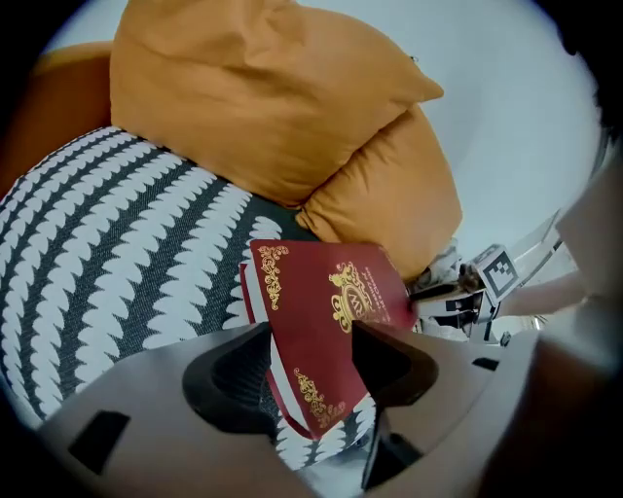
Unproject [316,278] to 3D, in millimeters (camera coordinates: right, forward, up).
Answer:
(7, 151, -29)

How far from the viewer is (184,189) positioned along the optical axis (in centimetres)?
15.8

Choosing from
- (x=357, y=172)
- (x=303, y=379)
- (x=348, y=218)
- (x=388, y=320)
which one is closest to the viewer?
(x=303, y=379)

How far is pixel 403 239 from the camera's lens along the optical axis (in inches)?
12.47

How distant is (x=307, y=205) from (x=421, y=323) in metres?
0.573

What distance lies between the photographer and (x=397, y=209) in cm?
26.5

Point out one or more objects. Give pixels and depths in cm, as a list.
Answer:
- book (327, 302): 14.3 cm

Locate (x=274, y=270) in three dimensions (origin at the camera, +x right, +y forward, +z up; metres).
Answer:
(-0.032, 0.129, -0.018)

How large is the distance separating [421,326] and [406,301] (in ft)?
1.197

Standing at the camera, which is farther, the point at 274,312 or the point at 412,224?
the point at 412,224

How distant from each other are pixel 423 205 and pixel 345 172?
196 millimetres

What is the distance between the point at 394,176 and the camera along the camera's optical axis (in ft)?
0.748

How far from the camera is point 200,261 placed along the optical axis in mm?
135

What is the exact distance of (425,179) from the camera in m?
0.238

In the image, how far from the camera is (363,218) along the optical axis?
0.269 m

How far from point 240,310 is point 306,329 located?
72mm

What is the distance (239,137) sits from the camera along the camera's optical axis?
145mm

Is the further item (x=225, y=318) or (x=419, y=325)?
(x=419, y=325)
